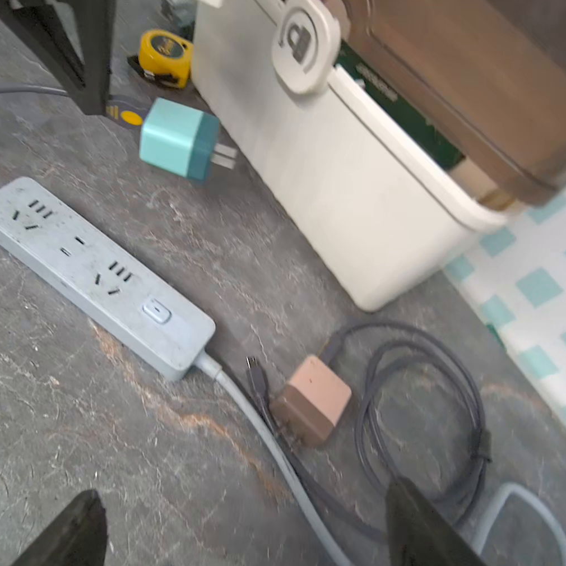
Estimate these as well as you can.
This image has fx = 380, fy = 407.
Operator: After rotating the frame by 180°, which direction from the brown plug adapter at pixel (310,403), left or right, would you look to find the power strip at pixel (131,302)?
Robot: right
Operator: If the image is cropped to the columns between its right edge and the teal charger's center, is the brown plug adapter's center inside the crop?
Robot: yes
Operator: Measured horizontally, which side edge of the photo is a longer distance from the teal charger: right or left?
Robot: right
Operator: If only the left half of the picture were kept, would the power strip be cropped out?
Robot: no
